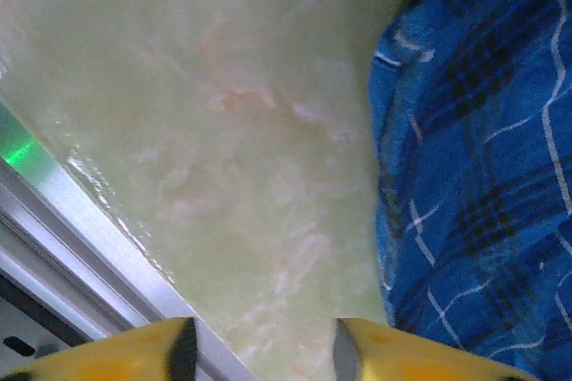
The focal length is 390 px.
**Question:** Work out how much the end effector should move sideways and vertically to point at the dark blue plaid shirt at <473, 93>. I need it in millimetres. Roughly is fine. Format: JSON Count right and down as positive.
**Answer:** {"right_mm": 103, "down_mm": -22}

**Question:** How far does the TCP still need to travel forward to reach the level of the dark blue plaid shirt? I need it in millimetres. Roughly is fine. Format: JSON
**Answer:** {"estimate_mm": 125}

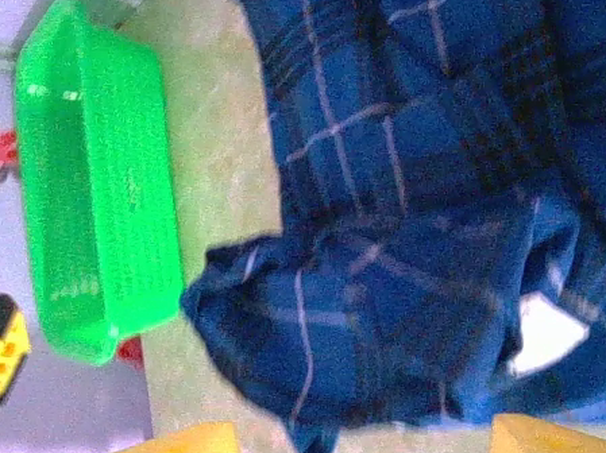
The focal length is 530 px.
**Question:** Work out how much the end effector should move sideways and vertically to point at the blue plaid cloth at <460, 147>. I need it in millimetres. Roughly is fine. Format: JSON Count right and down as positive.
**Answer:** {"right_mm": 51, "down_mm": -3}

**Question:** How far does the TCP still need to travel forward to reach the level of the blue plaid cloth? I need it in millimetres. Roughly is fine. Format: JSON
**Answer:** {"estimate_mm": 187}

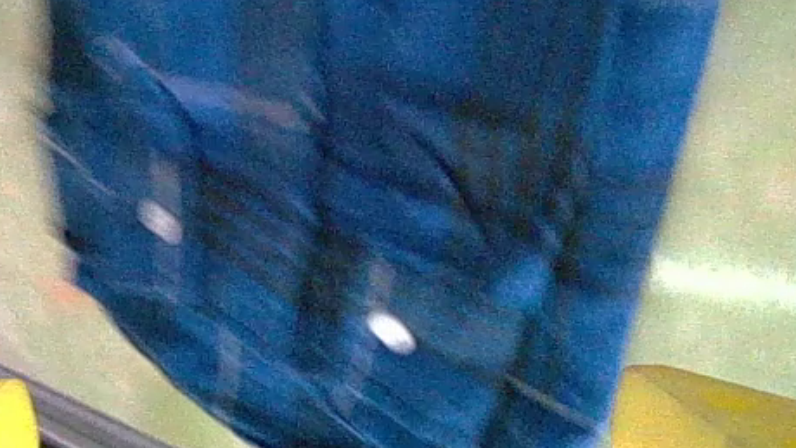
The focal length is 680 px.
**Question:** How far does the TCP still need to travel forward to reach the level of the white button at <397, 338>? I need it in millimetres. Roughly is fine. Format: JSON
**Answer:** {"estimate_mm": 105}

